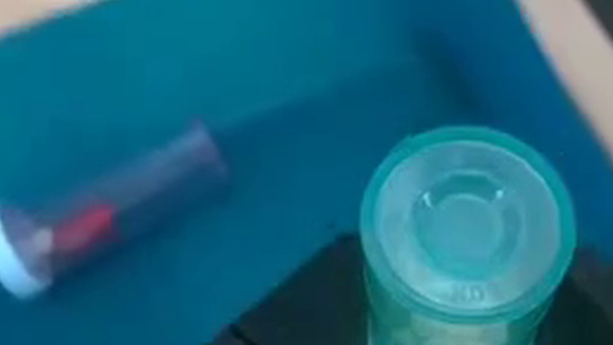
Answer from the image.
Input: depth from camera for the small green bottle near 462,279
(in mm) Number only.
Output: 81
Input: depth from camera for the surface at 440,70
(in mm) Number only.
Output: 217
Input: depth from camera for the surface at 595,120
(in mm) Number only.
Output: 210
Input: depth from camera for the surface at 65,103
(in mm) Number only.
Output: 193
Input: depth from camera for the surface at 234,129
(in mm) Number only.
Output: 225
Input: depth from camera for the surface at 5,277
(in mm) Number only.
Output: 199
